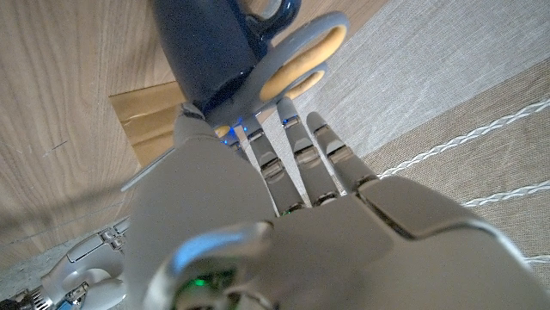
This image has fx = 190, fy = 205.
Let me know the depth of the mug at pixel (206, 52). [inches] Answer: It's roughly 5 in from the lens.
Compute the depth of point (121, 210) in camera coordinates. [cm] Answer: It's roughly 65 cm from the lens.
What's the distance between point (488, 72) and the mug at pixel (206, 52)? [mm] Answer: My estimate is 436 mm.
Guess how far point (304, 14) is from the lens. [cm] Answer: Approximately 27 cm.
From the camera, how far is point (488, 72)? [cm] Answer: Close to 31 cm.
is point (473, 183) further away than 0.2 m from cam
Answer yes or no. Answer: Yes.
